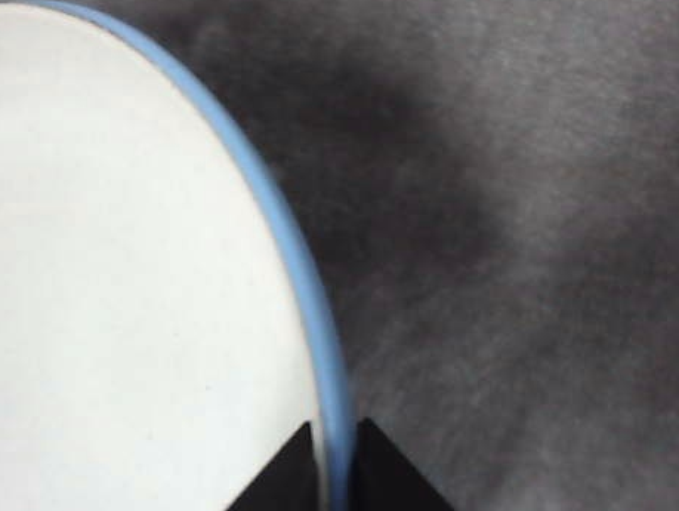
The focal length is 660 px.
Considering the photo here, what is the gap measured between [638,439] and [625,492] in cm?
1.2

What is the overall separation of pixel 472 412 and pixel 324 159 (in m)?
0.072

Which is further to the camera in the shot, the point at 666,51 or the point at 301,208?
the point at 301,208

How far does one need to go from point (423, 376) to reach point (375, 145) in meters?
0.058

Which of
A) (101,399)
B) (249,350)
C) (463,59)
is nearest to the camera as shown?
(249,350)

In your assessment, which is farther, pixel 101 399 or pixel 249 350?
pixel 101 399

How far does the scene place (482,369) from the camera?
15.4 cm

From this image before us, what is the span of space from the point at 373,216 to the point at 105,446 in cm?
8.1

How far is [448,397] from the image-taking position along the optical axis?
6.15 inches

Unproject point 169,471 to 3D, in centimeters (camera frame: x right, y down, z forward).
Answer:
(-3.4, 4.3, 13.2)

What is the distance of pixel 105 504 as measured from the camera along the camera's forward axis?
5.54 inches

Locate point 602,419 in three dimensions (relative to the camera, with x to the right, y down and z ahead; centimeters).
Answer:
(5.8, 3.6, 14.6)

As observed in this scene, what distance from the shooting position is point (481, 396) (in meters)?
0.154

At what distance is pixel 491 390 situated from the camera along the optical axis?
154mm

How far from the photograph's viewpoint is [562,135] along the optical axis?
0.154m

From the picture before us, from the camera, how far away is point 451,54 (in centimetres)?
16.4

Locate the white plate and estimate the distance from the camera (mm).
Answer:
(45, 347), 149 mm

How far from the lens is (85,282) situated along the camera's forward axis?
0.142 m
